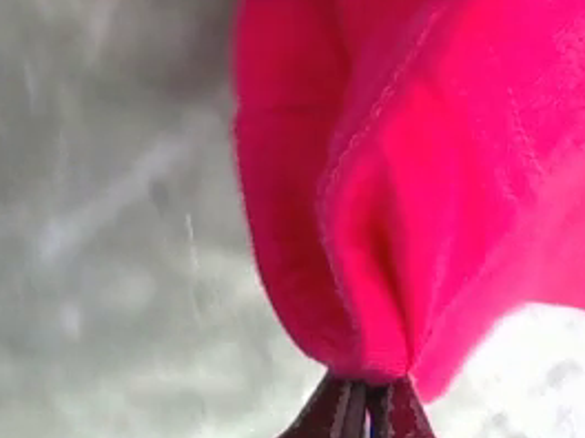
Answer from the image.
Question: What's the camera's distance to the spot at (136, 414), in centimeters? Round it.
Answer: 26

Question: Pick the nearer of the spot at (207, 399) and the spot at (191, 85).
Answer: spot at (191, 85)

Question: Depth of the spot at (317, 27) from the viewer, in centimeters? Round it.
Answer: 20

Question: Measure the straight-line distance from the spot at (207, 399) to the spot at (136, 414). I need it in centimeters. Round it.
Answer: 2

Question: The spot at (493, 386) is how far from the camera, in centimeters? Round it.
Answer: 35

